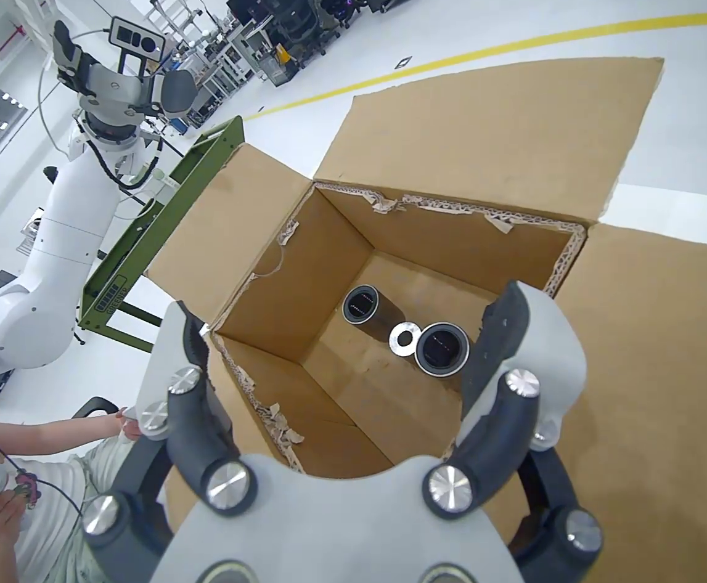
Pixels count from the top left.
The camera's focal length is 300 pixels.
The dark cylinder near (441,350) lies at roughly 274 mm from the camera.
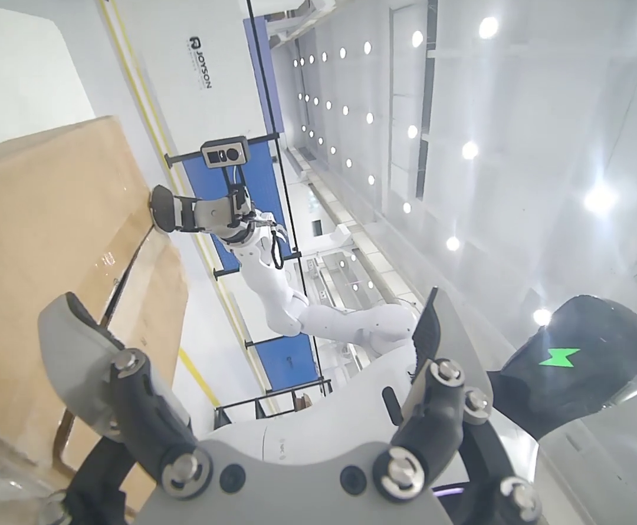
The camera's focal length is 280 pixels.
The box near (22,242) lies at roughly 128 mm from the camera.
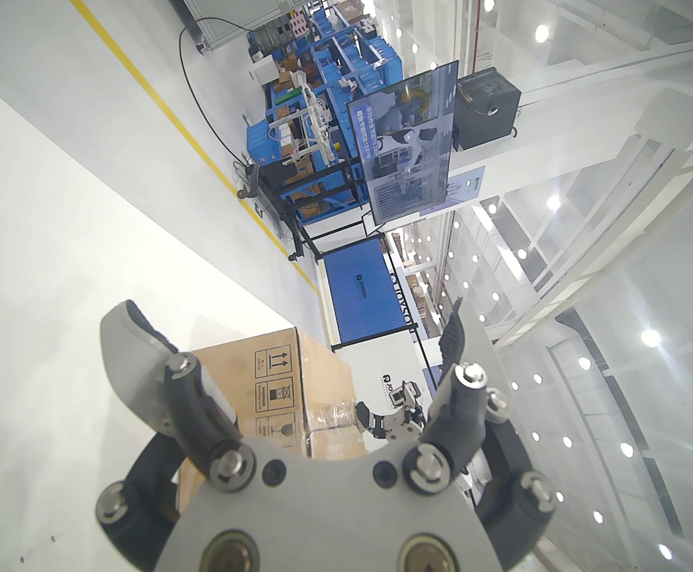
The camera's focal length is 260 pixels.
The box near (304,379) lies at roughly 296 mm from the camera.
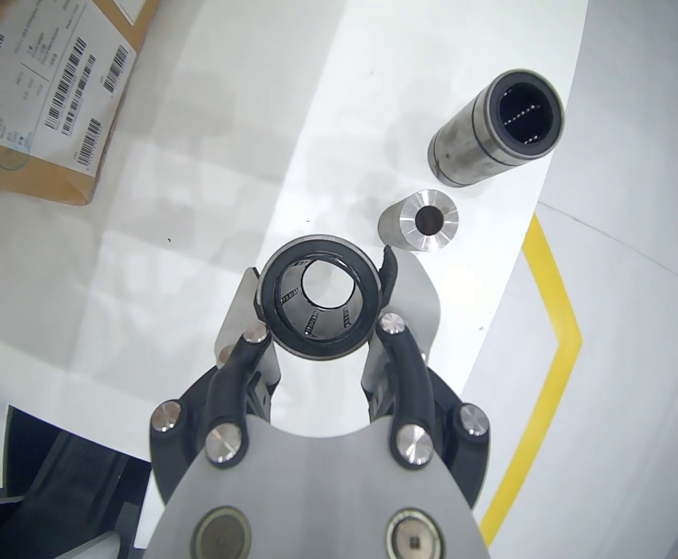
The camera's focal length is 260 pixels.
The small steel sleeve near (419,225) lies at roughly 154 mm from the camera.
